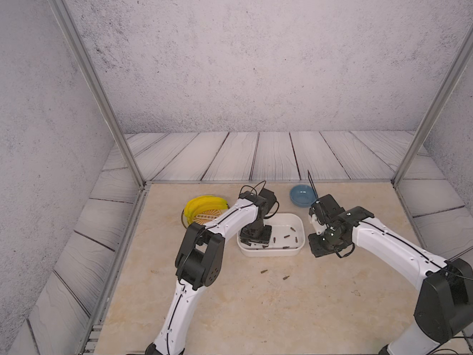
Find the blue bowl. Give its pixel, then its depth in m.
(300, 195), 1.165 m
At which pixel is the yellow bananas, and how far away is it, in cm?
(195, 205), 107.8 cm
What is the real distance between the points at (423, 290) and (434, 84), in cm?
80.7
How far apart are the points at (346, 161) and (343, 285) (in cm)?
54.6
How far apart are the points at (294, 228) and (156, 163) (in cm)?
66.3
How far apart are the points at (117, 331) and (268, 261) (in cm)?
52.6
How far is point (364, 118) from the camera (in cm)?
103.6
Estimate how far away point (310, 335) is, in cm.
81.9
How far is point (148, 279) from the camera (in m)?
0.94
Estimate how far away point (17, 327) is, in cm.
62.1
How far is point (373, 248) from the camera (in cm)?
56.9
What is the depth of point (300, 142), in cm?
111.9
